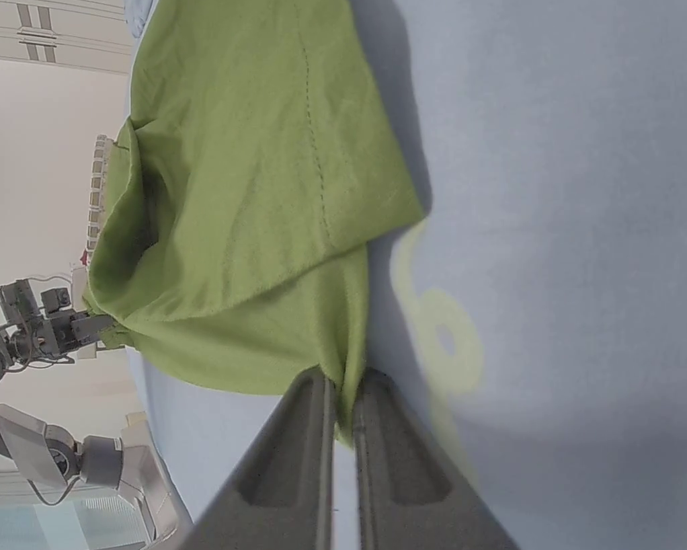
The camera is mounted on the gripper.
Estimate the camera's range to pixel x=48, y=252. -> About 1984 millimeters from the camera.
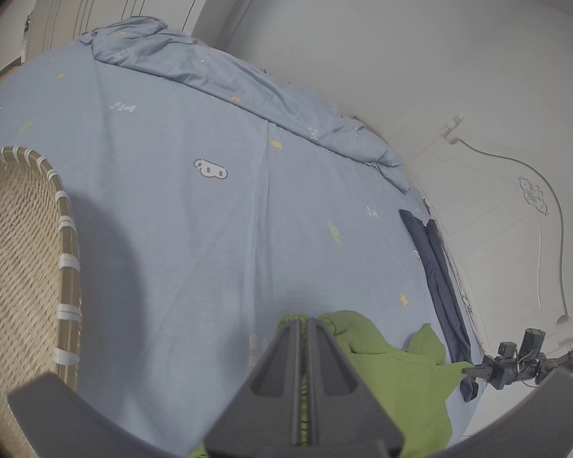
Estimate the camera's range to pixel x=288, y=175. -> About 355 millimeters from the camera.
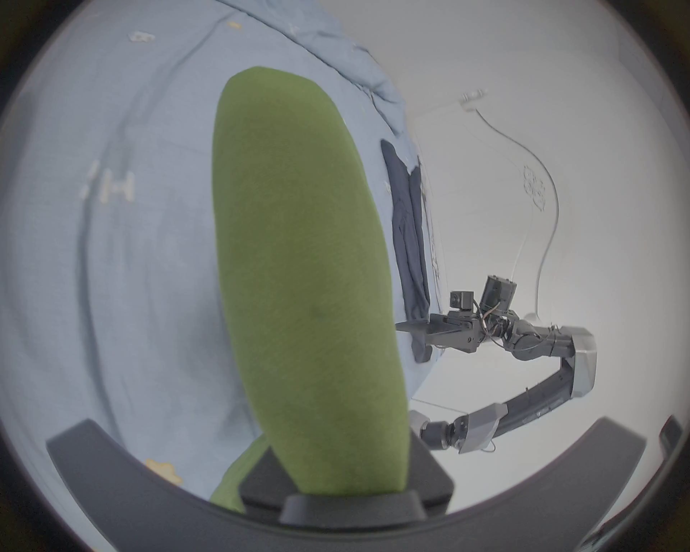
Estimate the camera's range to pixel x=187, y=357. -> About 115 millimeters from the camera.
